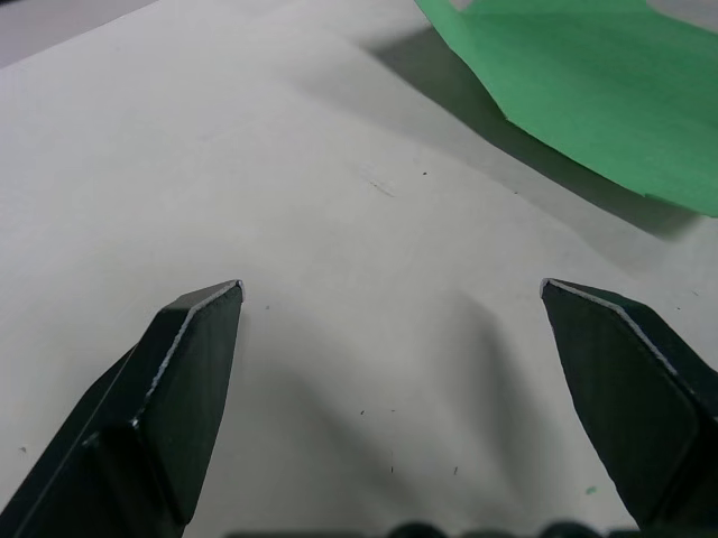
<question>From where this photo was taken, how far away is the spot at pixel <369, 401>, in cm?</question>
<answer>It's roughly 11.9 centimeters from the lens.</answer>
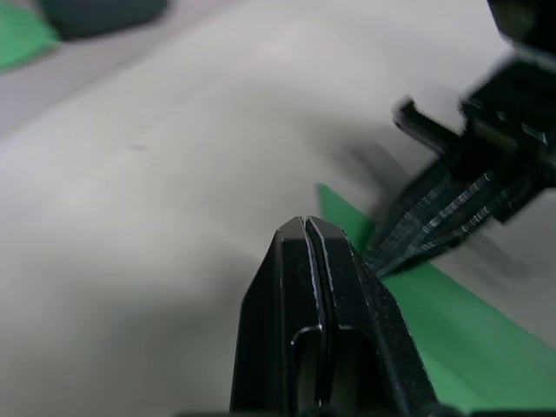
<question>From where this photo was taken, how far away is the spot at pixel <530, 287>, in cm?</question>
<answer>It's roughly 16.2 centimeters from the lens.</answer>
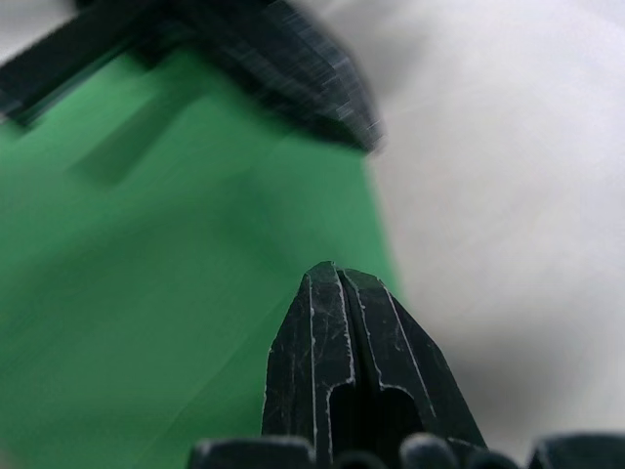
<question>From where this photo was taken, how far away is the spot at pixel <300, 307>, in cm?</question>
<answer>It's roughly 7.3 centimeters from the lens.</answer>
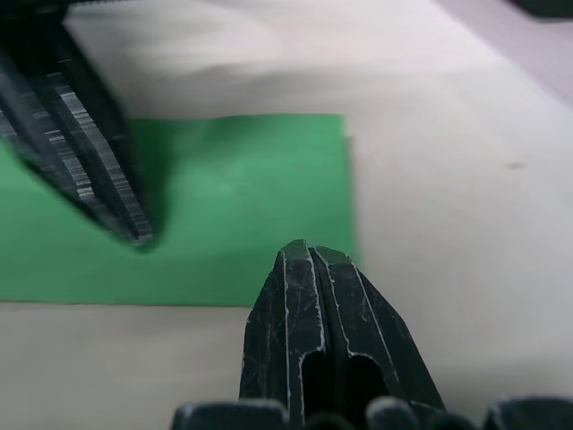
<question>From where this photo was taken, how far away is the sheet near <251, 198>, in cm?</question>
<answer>It's roughly 12.2 centimeters from the lens.</answer>
